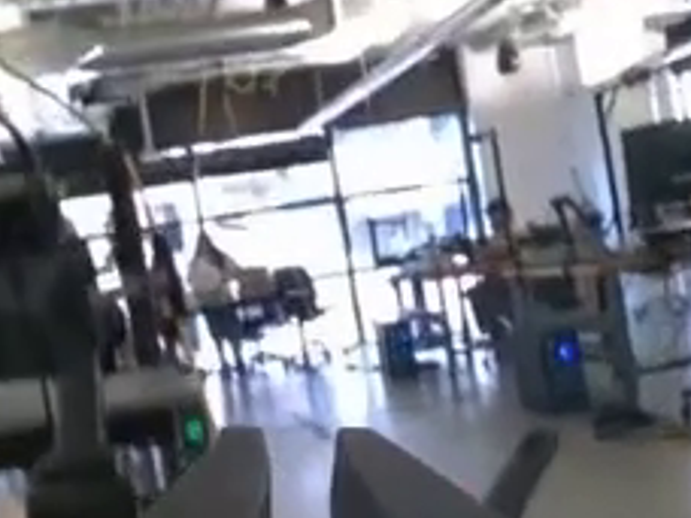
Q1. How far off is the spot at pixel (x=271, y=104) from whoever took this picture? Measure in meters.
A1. It's about 5.559 meters away.

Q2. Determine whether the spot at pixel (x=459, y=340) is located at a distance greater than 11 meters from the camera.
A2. no

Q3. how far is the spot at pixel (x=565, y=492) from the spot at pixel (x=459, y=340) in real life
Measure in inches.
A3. Around 72.7 inches.

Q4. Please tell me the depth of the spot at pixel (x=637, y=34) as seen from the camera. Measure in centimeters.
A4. About 574.7 centimeters from the camera.

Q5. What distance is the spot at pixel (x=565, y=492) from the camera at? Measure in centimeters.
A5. It's roughly 369.2 centimeters from the lens.

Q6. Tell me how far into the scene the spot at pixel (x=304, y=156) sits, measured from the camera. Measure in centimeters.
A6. The camera is 555.5 centimeters from the spot at pixel (x=304, y=156).

